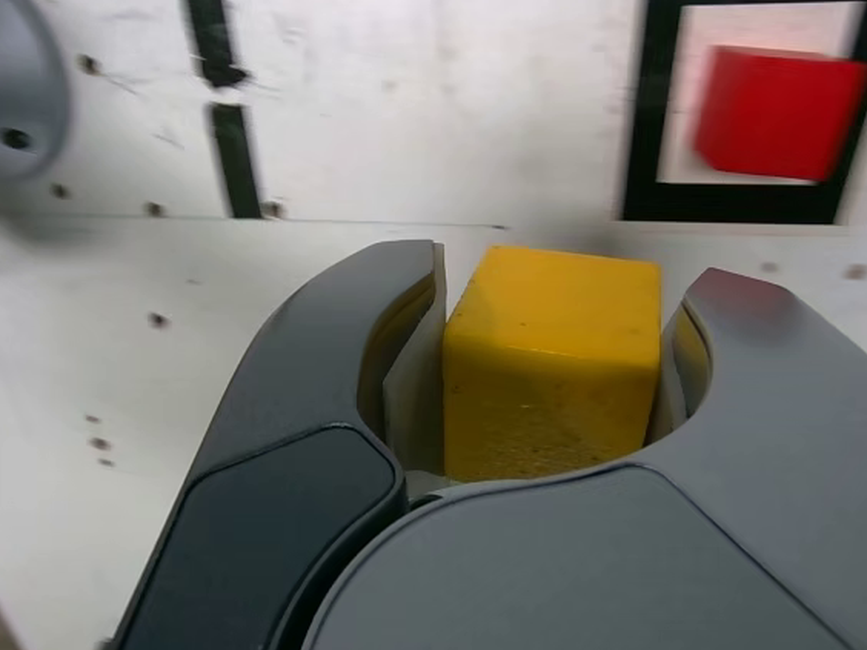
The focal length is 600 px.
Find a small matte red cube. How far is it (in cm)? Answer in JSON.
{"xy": [777, 114], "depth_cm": 21.6}
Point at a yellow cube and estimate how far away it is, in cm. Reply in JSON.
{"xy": [551, 334], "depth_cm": 10.8}
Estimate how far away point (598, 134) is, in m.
0.255
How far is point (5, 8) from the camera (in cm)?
25.7
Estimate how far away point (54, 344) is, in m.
0.359
